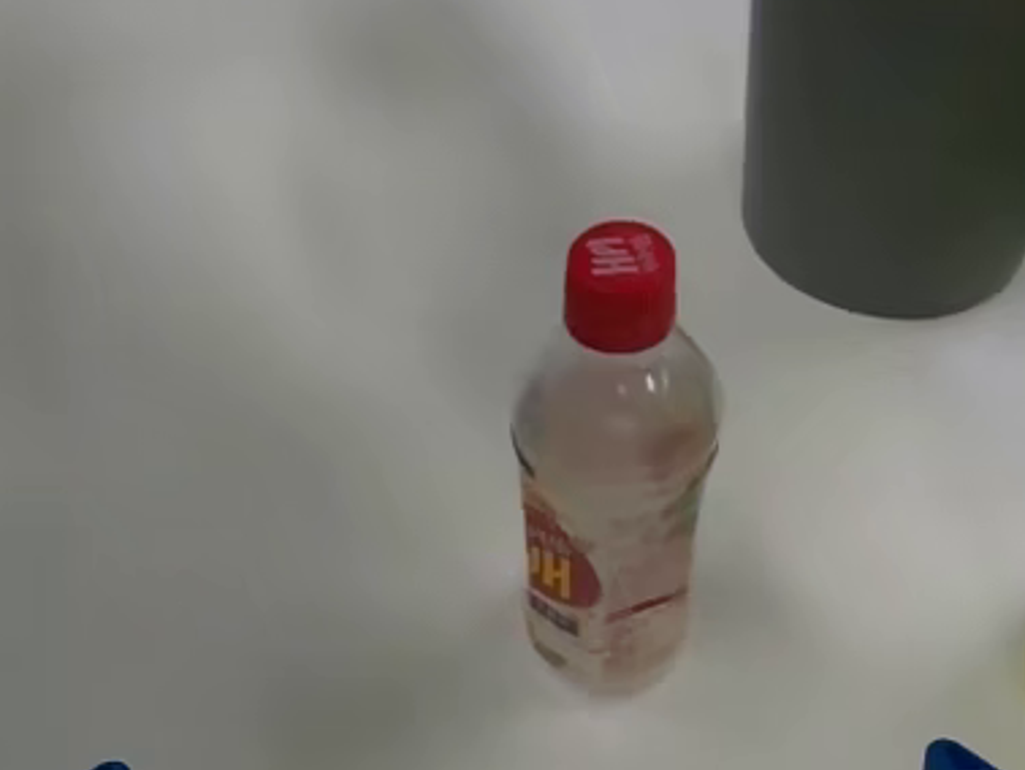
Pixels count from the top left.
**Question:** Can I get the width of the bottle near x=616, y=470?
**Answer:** 6 centimeters

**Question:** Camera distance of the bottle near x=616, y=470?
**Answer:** 32 centimeters

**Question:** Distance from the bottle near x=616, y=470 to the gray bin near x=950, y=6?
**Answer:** 24 centimeters

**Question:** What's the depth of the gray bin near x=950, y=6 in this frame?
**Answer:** 40 centimeters

